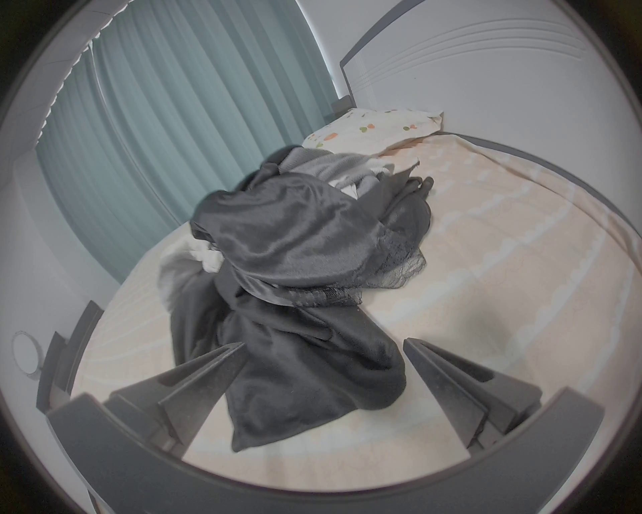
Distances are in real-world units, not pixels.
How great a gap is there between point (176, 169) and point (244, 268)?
164.4 centimetres

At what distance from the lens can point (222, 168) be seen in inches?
46.90

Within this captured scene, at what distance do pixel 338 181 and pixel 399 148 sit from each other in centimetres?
36.9

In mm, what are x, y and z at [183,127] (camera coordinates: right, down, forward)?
(-1054, -989, 905)

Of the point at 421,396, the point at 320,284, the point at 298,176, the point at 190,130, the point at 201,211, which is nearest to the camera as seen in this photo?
the point at 421,396

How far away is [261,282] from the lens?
14.7cm

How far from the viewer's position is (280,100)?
979 millimetres

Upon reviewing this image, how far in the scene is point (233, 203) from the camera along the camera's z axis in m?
0.176

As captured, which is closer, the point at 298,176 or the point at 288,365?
the point at 288,365

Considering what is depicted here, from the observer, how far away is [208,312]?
0.177 metres

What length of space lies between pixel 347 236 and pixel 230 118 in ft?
4.804

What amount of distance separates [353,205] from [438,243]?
0.355 feet

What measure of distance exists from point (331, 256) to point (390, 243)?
64mm

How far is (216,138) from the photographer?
103.9 cm

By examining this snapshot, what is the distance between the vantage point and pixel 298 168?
9.02 inches

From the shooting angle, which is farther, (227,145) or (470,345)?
(227,145)

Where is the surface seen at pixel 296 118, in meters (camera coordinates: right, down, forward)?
(-0.186, -1.051, 1.093)

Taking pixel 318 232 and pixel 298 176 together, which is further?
pixel 298 176

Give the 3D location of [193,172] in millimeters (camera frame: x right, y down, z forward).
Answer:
(-1053, -696, 1143)

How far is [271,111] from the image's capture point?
40.15 inches

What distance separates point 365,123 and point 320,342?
0.590 metres

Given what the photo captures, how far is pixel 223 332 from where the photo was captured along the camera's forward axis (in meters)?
0.171

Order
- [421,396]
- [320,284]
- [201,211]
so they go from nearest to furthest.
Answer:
[421,396] → [320,284] → [201,211]
